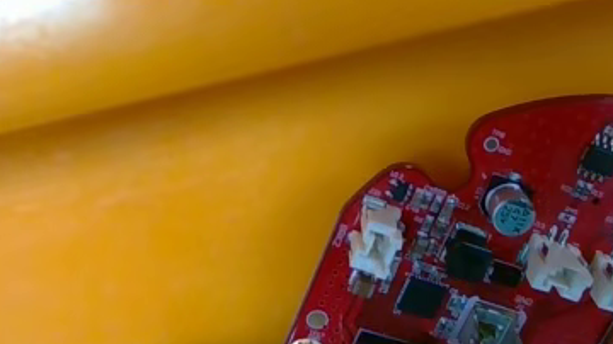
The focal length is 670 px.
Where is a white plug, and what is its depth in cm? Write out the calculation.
Location: (377, 240)
Endpoints: (365, 273), (387, 204)
Size in pixels = √((387 − 365)² + (273 − 204)²) = 72 px
True size ≈ 1.0 cm
Depth = focal length × true size / size in pixels = 670 × 1.0 / 72 = 9.3 cm
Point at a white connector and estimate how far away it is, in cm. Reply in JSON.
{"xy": [547, 263], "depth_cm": 9.7}
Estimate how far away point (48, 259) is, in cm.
10.9
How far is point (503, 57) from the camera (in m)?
0.110
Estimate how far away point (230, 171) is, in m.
0.109
